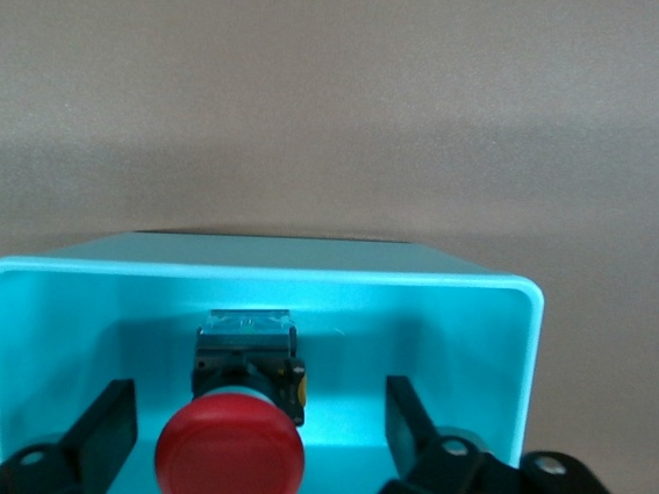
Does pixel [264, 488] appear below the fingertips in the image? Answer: Yes.
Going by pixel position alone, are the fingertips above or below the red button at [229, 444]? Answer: In the photo, the fingertips are above the red button at [229, 444].
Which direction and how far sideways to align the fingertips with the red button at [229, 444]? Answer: Roughly 0.4 cm to the left for the red button at [229, 444].
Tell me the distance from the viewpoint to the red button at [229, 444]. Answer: The depth is 10.9 cm.
